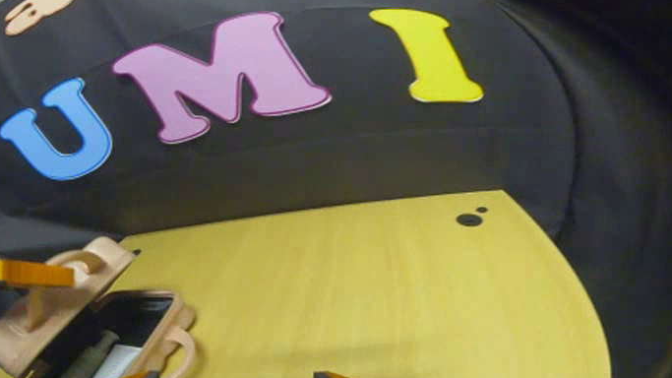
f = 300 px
distance camera the bottle at (x=86, y=363)
[A] 12 cm [B] 56 cm [C] 26 cm [D] 121 cm
C
What's the depth of the surface at (x=336, y=237) in this frame?
[A] 61 cm [B] 177 cm [C] 104 cm [D] 302 cm
A
What distance is the surface at (x=455, y=291) from the camera at?
[A] 89 cm [B] 29 cm [C] 42 cm [D] 61 cm
C
The bottle at (x=86, y=363) to the surface at (x=195, y=310), how far?
[A] 34 cm [B] 23 cm
B
